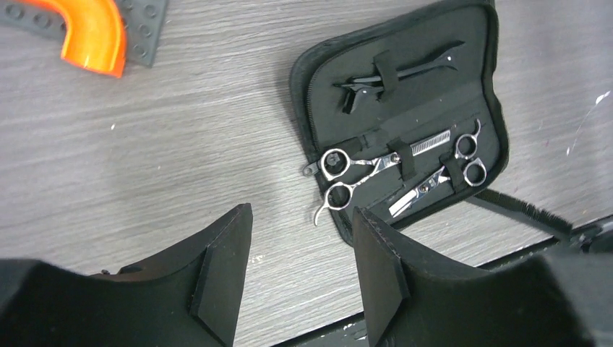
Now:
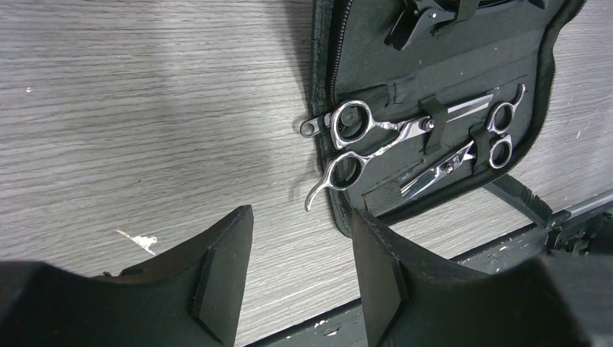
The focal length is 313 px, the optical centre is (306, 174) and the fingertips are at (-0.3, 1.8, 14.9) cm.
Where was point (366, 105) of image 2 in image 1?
[342, 151]
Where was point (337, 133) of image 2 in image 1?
[326, 171]
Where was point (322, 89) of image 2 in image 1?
[311, 145]
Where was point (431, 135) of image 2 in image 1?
[402, 165]
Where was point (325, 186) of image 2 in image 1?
[326, 207]
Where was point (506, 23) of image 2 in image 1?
[441, 82]
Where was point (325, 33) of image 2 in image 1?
[302, 113]
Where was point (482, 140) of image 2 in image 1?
[452, 165]
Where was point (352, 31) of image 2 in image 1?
[318, 109]
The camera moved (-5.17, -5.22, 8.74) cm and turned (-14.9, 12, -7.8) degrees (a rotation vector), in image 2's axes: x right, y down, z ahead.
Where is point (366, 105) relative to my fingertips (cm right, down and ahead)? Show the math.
Same point in image 1: (342, 151)
Lens distortion: small
With the camera's turn undone = (342, 151) rotated by (14.9, -12, 7.8) degrees = (285, 67)
Parallax in x = 285 - 366 = -81 px
Pixels from centre = 285 - 306 = -21 px
Depth = (focal length * move right - pixels from centre * move ahead) / parallax = (313 * (-5.17) - (-21) * 8.74) / (-81) = (-1618.21 - (-183.54)) / (-81) = -1434.67 / (-81) = 17.7 cm
Right of the camera = (x - centre x) * depth / focal length = (366 - 306) * 17.7 / 313 = 3.4 cm
Down from the camera = (y - centre y) * depth / focal length = (105 - 174) * 17.7 / 313 = -3.9 cm
From the fingertips = (right, down, depth) - fingertips = (3.4, -3.9, 17.7) - (-0.3, 1.8, 14.9) = (3.7, -5.7, 2.8) cm
Is that point where the fingertips would close? no
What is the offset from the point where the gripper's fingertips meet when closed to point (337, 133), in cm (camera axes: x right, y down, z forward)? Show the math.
Same point in image 1: (326, 171)
Lens distortion: small
With the camera's turn undone = (326, 171) rotated by (14.9, -12, 7.8) degrees = (265, 85)
Parallax in x = 265 - 337 = -72 px
Pixels from centre = 265 - 306 = -41 px
Depth = (focal length * move right - pixels from centre * move ahead) / parallax = (313 * (-5.17) - (-41) * 8.74) / (-72) = (-1618.21 - (-358.34)) / (-72) = -1259.87 / (-72) = 17.5 cm
Right of the camera = (x - centre x) * depth / focal length = (337 - 306) * 17.5 / 313 = 1.7 cm
Down from the camera = (y - centre y) * depth / focal length = (133 - 174) * 17.5 / 313 = -2.3 cm
From the fingertips = (right, down, depth) - fingertips = (1.7, -2.3, 17.5) - (-0.3, 1.8, 14.9) = (2.0, -4.1, 2.6) cm
Is that point where the fingertips would close? no
